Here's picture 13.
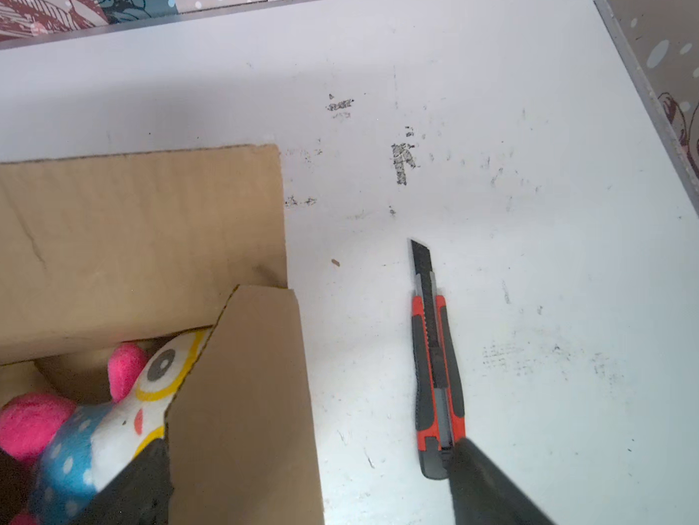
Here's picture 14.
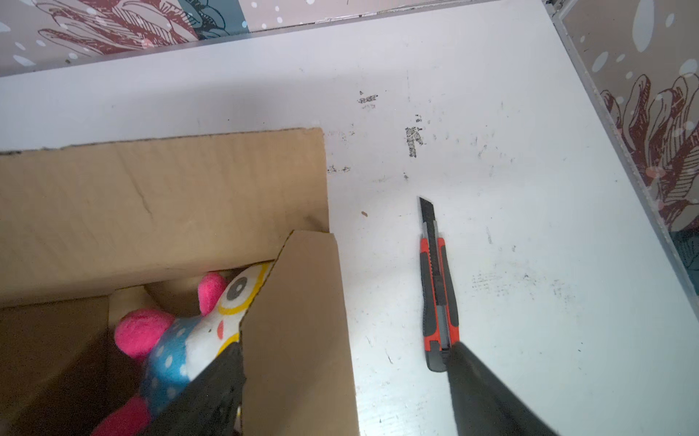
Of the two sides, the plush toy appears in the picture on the left.
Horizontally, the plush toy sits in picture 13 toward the left.
